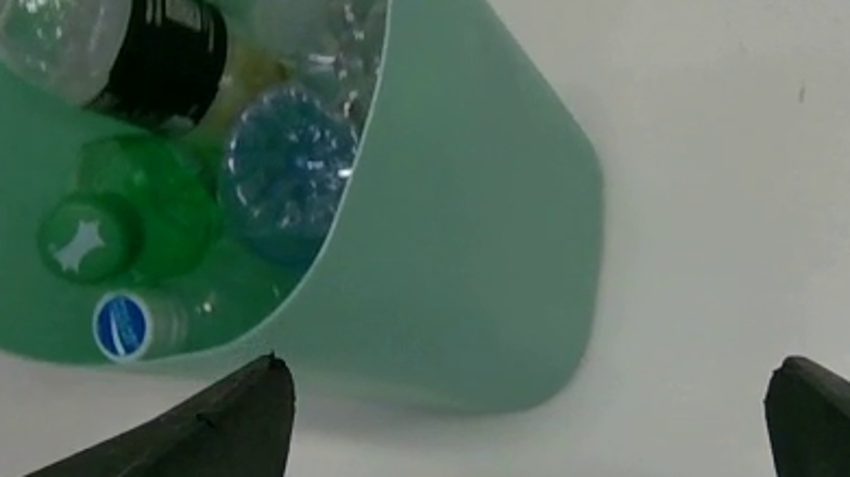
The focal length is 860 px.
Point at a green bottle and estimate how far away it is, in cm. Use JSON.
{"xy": [140, 218], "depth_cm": 30.0}
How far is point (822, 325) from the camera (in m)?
0.439
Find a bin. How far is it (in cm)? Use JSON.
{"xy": [450, 292], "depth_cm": 32.5}
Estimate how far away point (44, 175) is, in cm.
37.4
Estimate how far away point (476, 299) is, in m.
0.347
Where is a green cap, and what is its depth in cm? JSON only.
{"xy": [90, 229], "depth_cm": 28.3}
